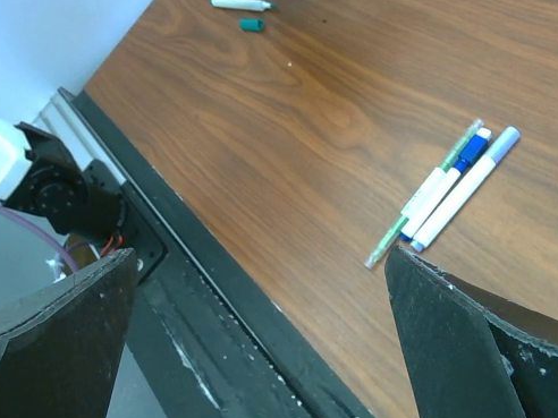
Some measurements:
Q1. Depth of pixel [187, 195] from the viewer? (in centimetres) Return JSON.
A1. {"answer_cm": 50.0}

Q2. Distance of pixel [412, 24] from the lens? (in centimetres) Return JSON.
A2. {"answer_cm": 43.8}

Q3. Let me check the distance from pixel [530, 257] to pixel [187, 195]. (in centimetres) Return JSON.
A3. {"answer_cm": 33.7}

